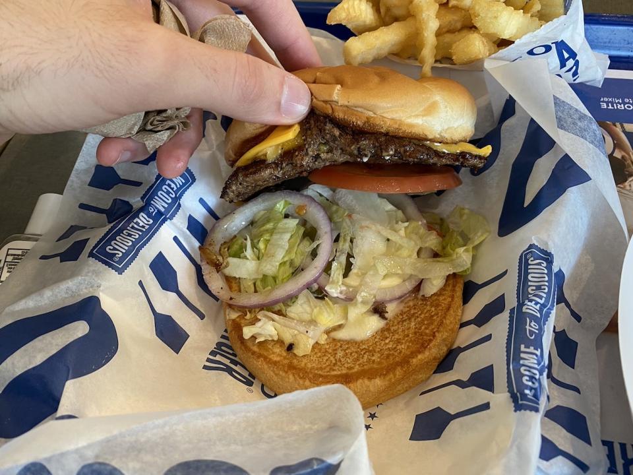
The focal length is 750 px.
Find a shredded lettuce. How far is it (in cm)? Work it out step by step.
Position in the image: (351, 262)
Edges: (242, 288), (489, 229)
Size in the image = sqrt((489 - 242)^2 + (288 - 229)^2) = 254 px
Physical size: about 11.9 cm
Distance from the camera = focal length * physical size / size in the image = 750 * 11.9 / 254 = 35.1 cm
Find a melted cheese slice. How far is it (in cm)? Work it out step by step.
Position in the image: (295, 130)
Edges: (249, 150), (490, 148)
Size in the image = sqrt((490 - 249)^2 + (150 - 148)^2) = 241 px
Physical size: about 10.3 cm
Distance from the camera = focal length * physical size / size in the image = 750 * 10.3 / 241 = 32.1 cm
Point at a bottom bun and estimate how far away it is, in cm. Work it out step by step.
Position in the image: (362, 357)
Edges: (252, 371), (455, 334)
Size in the image = sqrt((455 - 252)^2 + (371 - 334)^2) = 206 px
Physical size: about 9.1 cm
Distance from the camera = focal length * physical size / size in the image = 750 * 9.1 / 206 = 33.1 cm
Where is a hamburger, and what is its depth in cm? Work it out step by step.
Position in the image: (348, 235)
Edges: (306, 388), (390, 71)
Size in the image = sqrt((390 - 306)^2 + (388 - 71)^2) = 328 px
Physical size: about 14.8 cm
Distance from the camera = focal length * physical size / size in the image = 750 * 14.8 / 328 = 33.8 cm
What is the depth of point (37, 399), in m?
0.284
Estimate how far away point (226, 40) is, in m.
0.316
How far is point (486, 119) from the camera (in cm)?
38.4
